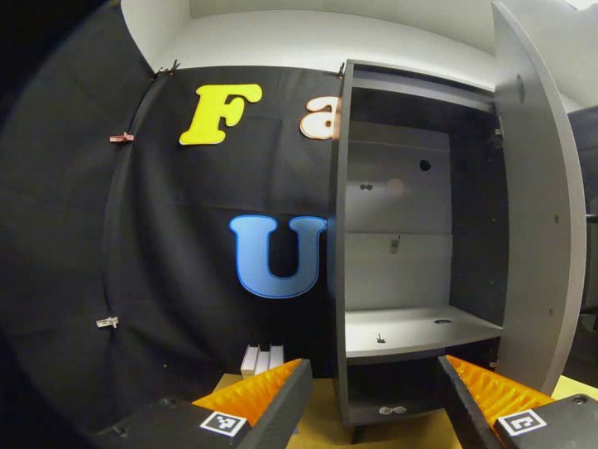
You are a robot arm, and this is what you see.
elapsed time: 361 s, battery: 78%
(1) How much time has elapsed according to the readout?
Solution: The elapsed time is 361 s.
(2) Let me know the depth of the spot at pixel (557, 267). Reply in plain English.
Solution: Along the camera's viewing axis, the spot at pixel (557, 267) is 27.3 cm out.
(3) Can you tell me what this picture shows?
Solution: A wide-angle view from a gripper with orange fingers shows a tall grey cabinet with its door open, beside a black cloth backdrop carrying colourful letters.
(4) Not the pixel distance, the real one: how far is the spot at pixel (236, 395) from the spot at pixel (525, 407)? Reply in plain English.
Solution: The 3D distance between the spot at pixel (236, 395) and the spot at pixel (525, 407) comes to 12.7 cm.
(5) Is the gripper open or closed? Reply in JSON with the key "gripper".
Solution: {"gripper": "open"}
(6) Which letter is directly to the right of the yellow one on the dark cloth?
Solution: A peach-coloured letter "a" is to the right of the yellow letter.
